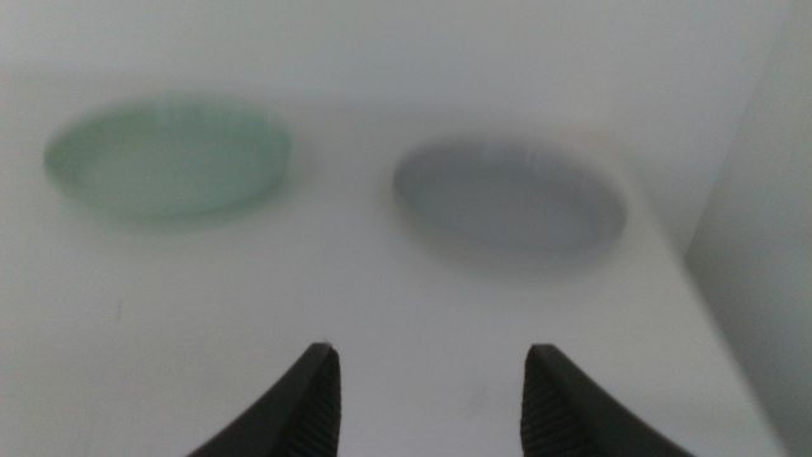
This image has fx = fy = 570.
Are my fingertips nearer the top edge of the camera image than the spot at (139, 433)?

yes

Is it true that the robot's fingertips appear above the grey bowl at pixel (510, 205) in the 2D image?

no

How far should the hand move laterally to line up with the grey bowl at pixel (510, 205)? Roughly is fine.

right by 9 centimeters

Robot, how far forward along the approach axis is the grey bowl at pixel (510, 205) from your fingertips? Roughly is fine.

39 centimeters

